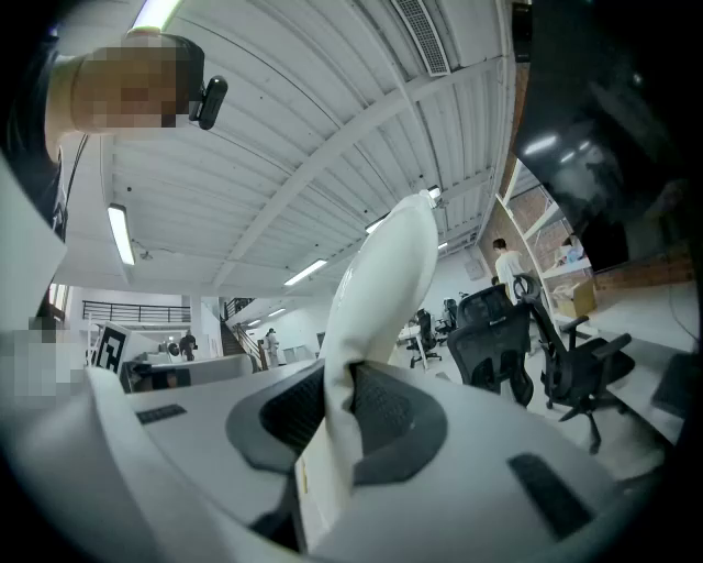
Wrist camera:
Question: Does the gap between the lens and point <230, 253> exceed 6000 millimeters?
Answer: nope

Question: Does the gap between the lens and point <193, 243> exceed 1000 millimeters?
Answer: yep

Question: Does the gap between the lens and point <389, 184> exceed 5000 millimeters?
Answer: nope

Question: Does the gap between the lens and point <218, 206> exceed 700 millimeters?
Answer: yep

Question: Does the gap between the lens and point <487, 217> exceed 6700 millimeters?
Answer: nope

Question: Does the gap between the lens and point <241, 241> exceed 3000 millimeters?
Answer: nope

